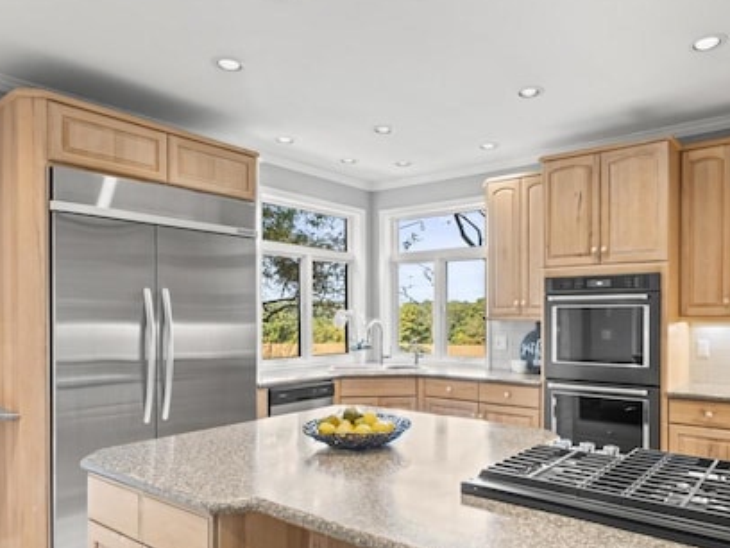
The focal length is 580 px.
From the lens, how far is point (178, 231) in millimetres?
3521

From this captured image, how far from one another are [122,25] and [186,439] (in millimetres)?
1816

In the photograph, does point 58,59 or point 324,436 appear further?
point 58,59

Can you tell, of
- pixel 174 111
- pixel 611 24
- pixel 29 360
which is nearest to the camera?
pixel 611 24

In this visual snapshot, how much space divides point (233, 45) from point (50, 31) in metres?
0.76

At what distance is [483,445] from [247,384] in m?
2.17

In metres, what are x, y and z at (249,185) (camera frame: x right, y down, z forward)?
(-0.72, -0.56, 3.94)

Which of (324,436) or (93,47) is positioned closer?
(324,436)

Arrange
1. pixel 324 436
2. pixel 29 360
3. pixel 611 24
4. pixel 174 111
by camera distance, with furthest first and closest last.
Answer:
pixel 174 111, pixel 29 360, pixel 611 24, pixel 324 436

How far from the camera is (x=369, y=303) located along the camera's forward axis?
550 cm

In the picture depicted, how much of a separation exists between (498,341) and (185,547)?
3515mm

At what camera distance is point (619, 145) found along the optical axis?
3.54 metres

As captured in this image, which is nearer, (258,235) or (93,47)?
(93,47)

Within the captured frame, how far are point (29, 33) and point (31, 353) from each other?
1.45 meters

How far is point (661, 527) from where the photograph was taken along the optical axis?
108cm

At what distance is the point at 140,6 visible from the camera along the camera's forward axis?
2.60 metres

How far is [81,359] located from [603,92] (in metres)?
3.12

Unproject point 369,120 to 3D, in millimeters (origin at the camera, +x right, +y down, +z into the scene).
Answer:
(48, -980, 3877)

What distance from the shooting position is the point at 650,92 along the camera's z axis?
320 centimetres

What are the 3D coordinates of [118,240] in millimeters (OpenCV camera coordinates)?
(-1262, -163, 3286)

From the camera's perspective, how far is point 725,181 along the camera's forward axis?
3284mm

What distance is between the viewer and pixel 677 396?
3.15 m

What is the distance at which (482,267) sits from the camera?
496 cm
